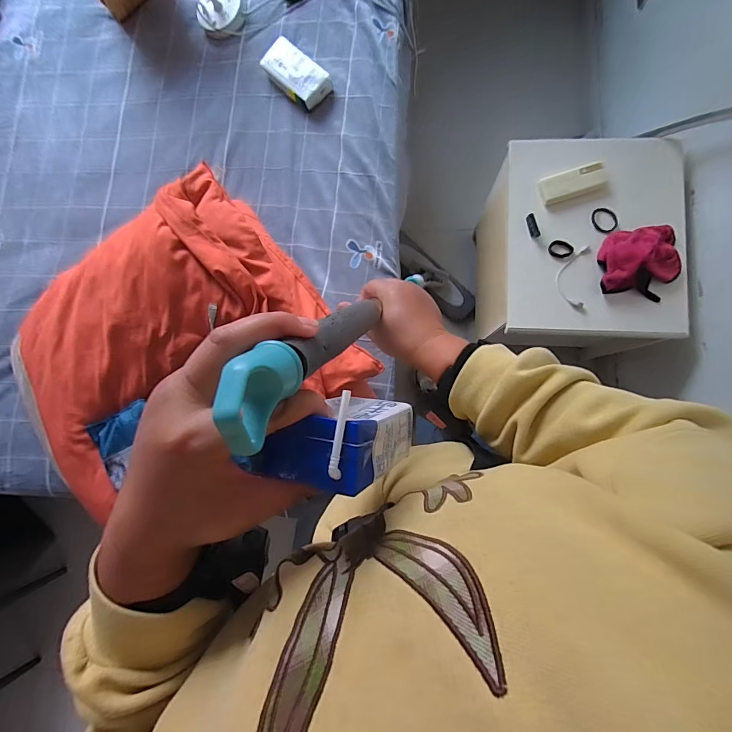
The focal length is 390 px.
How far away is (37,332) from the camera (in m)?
0.809

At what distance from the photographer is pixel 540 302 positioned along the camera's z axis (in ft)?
2.971

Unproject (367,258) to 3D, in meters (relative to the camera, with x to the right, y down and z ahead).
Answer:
(0.004, -0.259, 0.948)

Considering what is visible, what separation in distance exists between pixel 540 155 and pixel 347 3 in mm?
655

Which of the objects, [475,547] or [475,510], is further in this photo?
[475,510]

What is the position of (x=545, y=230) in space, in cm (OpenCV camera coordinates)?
(41.3, -31.3, 90.5)

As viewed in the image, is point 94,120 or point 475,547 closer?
point 475,547

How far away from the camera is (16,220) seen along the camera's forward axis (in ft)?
3.616

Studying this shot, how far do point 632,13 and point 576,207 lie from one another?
27.12 inches

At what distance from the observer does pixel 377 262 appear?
3.113 feet

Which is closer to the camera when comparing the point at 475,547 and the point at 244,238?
the point at 475,547

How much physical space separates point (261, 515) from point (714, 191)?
111.4 cm

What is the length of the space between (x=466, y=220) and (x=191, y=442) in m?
1.881

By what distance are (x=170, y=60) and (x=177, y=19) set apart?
0.103 metres

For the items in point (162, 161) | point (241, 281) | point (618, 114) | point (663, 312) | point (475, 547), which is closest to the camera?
point (475, 547)

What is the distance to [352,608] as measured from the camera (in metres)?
0.192

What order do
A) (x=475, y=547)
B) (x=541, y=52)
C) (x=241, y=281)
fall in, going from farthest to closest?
(x=541, y=52)
(x=241, y=281)
(x=475, y=547)

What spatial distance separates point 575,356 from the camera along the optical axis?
137.6 cm

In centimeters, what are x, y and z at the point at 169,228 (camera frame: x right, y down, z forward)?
(-37.4, -26.2, 74.6)

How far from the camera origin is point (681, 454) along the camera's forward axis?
0.777ft

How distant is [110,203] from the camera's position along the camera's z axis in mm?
1073

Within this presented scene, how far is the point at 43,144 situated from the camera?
1118 millimetres
